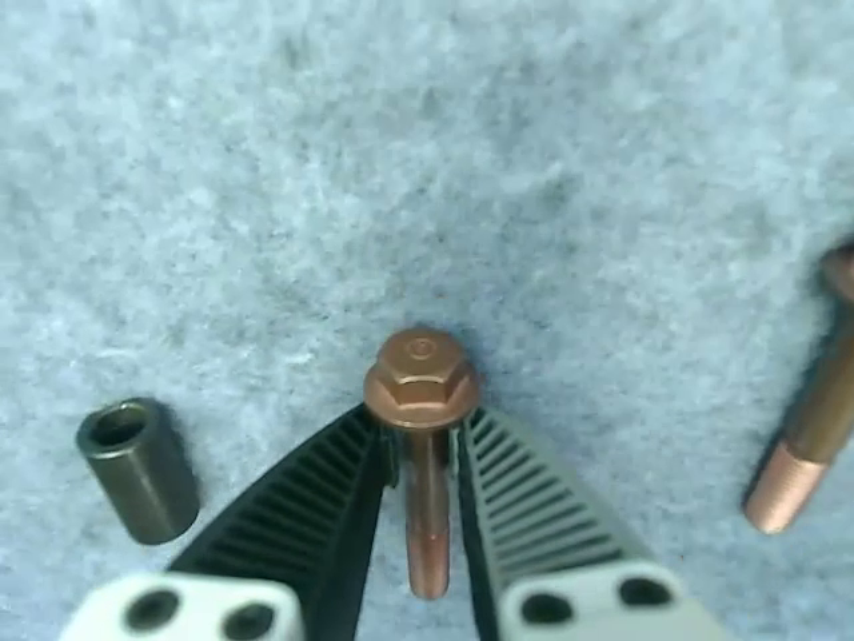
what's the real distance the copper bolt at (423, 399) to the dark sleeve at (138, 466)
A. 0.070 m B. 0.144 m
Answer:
A
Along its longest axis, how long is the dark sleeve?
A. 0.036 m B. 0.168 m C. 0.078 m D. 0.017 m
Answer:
A
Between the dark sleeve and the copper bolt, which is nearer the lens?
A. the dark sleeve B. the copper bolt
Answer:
B
